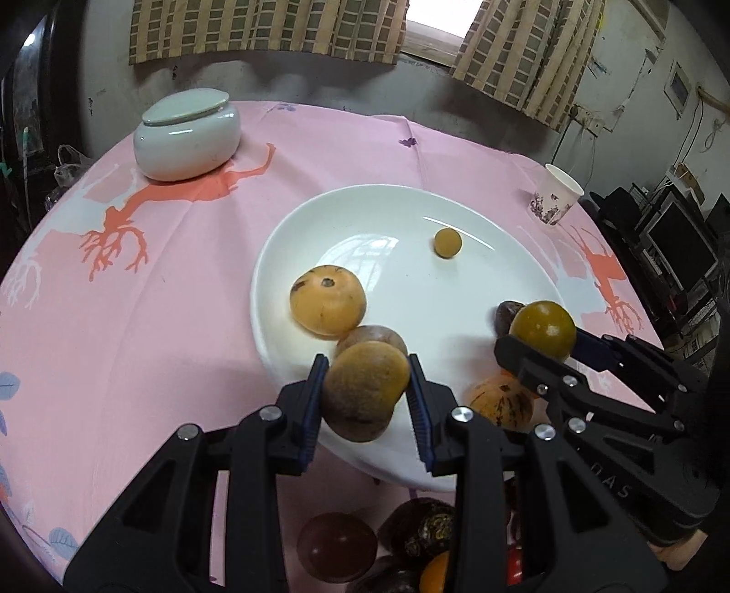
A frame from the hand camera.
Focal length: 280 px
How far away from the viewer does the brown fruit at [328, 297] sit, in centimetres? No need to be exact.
around 16 cm

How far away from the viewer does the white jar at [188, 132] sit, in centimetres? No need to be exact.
around 21 cm

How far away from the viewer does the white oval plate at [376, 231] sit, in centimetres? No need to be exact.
around 25 cm

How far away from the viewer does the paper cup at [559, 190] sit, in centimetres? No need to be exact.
around 31 cm

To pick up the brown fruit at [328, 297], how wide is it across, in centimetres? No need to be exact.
around 4 cm

